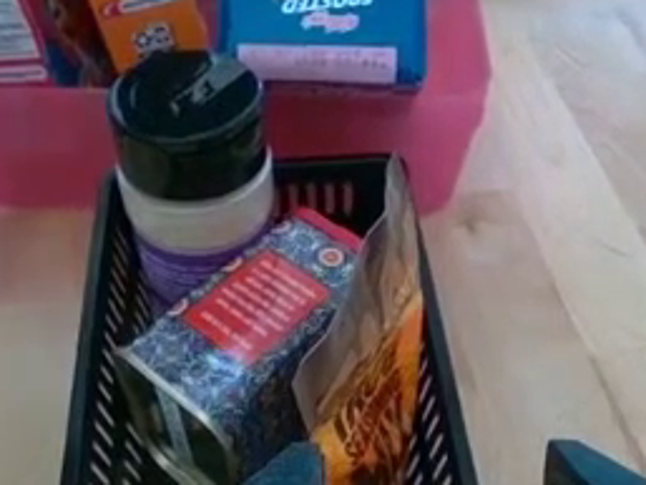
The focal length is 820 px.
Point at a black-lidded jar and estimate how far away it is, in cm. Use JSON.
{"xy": [187, 96], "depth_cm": 23.1}
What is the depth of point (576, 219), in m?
0.362
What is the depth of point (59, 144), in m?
0.332
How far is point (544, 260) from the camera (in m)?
0.346
